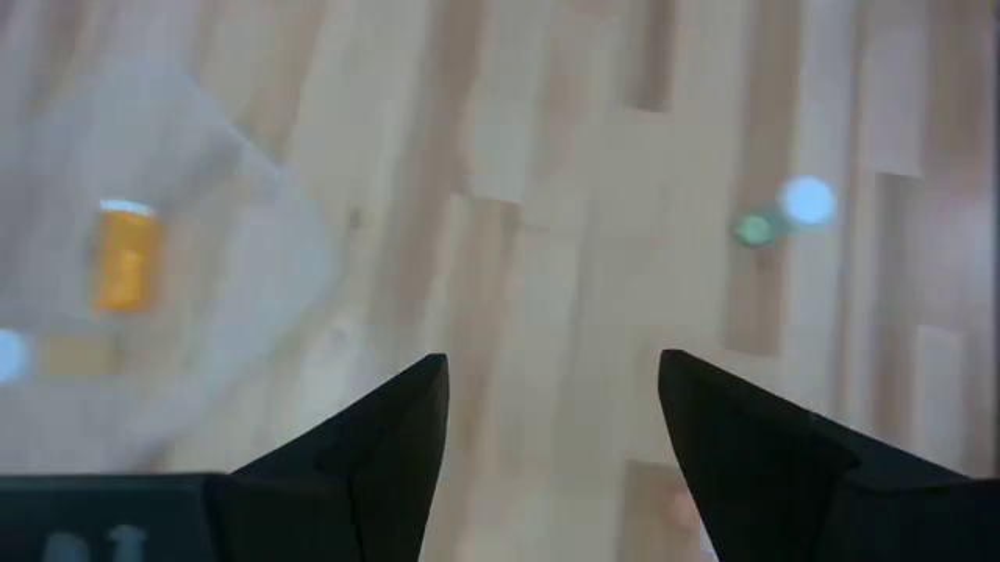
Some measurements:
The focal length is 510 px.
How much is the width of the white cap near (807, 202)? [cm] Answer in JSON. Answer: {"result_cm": 3.0}
